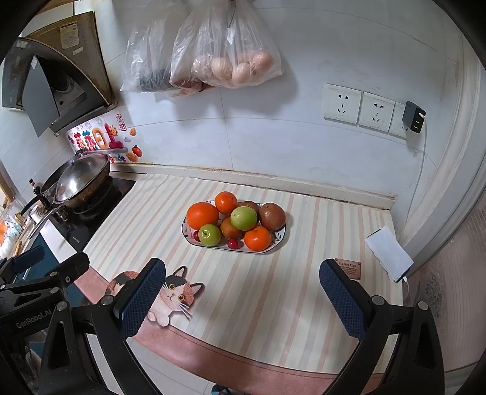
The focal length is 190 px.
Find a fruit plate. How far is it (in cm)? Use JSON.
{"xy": [277, 236], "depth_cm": 45.7}
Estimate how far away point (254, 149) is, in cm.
53.1
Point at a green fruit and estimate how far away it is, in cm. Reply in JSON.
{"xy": [243, 217], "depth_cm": 40.7}
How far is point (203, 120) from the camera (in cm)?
50.7
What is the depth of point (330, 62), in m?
0.280
